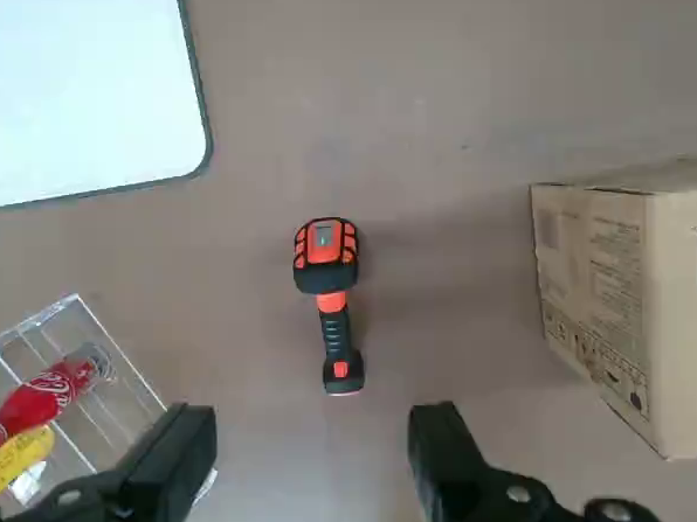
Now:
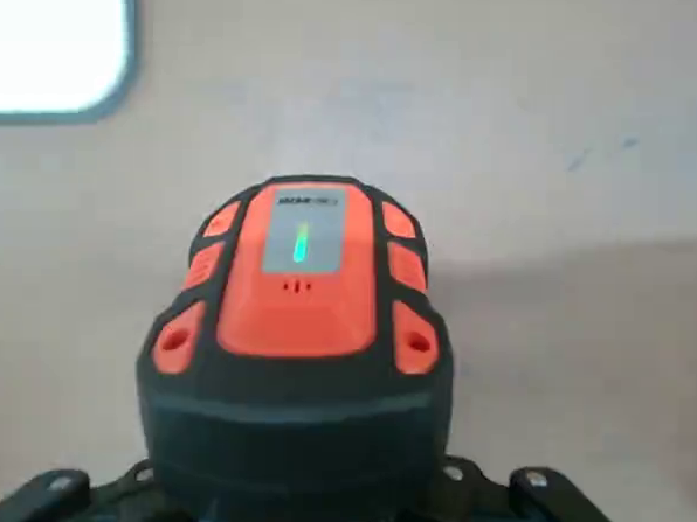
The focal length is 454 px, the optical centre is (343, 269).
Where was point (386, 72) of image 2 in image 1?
[337, 131]
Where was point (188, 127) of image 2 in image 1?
[242, 174]
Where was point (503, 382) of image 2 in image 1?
[422, 279]
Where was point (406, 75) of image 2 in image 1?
[347, 130]
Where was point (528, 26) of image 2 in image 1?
[405, 96]
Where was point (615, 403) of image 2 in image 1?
[482, 282]
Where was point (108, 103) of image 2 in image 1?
[200, 168]
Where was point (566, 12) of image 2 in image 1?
[424, 86]
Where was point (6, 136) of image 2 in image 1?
[152, 191]
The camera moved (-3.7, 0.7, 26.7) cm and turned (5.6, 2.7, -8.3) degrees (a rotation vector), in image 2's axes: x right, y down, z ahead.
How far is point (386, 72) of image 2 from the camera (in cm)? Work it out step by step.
In image 1: (337, 131)
Lens distortion: small
With the camera's turn undone = (337, 131) rotated by (-5.6, -2.7, 8.3) degrees = (332, 177)
Disparity in y = 177 - 72 = 105 px
Pixels from centre = 177 - 269 = -92 px
Depth = (focal length * move down - pixels from centre * move ahead) / disparity = (454 * 0.7 - (-92) * 26.7) / 105 = (317.8 - (-2456.4)) / 105 = 2774.2 / 105 = 26.4 cm
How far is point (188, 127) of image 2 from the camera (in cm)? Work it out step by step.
In image 1: (242, 174)
Lens distortion: small
With the camera's turn undone = (242, 174) rotated by (-5.6, -2.7, 8.3) degrees = (233, 204)
Disparity in y = 204 - 127 = 77 px
Pixels from centre = 204 - 269 = -65 px
Depth = (focal length * move down - pixels from centre * move ahead) / disparity = (454 * 0.7 - (-65) * 26.7) / 77 = (317.8 - (-1735.5)) / 77 = 2053.3 / 77 = 26.7 cm
